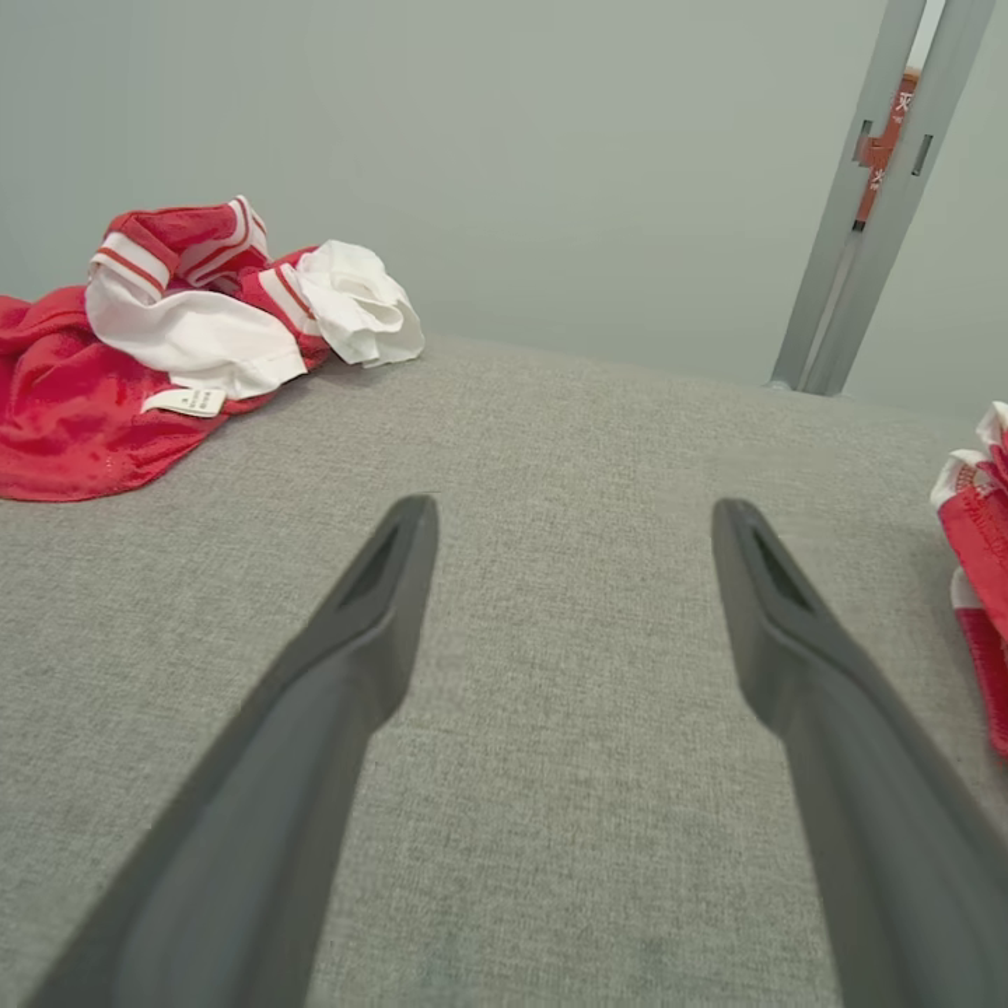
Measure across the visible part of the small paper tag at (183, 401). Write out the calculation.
Actual size: about 3.2 cm
Endpoints: (145, 400), (222, 403)
Size in the image = sqrt((222 - 145)^2 + (403 - 400)^2) = 77 px
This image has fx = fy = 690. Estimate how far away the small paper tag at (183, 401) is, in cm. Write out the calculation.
Distance from the camera = focal length * actual size / size in the image = 690 * 3.2 / 77 = 28.7 cm
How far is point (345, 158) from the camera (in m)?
0.669
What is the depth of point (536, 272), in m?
0.709
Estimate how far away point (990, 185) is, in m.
0.607
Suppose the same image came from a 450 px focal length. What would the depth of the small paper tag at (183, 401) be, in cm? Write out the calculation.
Distance from the camera = focal length * actual size / size in the image = 450 * 3.2 / 77 = 18.7 cm
